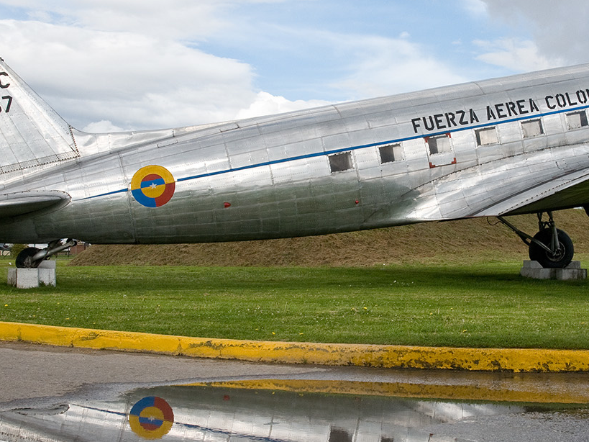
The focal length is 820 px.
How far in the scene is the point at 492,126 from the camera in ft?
60.4

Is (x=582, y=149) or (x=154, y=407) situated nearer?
(x=154, y=407)

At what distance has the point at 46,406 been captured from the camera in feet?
22.9

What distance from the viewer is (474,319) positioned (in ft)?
38.2

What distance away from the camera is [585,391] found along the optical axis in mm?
7297

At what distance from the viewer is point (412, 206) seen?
712 inches

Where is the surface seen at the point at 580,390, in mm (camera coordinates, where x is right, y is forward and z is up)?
(2633, 7341, -1573)

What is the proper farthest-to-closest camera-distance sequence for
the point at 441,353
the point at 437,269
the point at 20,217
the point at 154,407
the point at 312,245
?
the point at 312,245 > the point at 437,269 > the point at 20,217 > the point at 441,353 > the point at 154,407

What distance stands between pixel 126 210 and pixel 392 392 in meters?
10.2

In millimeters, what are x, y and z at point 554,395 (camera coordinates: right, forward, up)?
(2316, 7132, -1566)

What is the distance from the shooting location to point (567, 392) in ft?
23.8

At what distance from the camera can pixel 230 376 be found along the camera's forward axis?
27.7ft

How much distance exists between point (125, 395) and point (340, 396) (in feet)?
6.14

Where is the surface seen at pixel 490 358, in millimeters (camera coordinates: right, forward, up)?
(2060, 8498, -1458)

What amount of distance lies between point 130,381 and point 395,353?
2665 millimetres

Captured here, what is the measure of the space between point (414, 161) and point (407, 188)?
0.61m

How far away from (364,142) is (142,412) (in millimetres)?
11670

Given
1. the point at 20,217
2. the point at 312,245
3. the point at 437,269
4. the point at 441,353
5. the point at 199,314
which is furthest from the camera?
the point at 312,245

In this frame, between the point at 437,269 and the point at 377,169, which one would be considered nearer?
the point at 377,169

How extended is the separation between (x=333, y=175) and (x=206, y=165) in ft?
8.63

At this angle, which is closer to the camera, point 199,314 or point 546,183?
point 199,314

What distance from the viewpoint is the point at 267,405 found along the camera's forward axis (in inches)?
274

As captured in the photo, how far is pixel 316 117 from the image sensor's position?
17742 mm
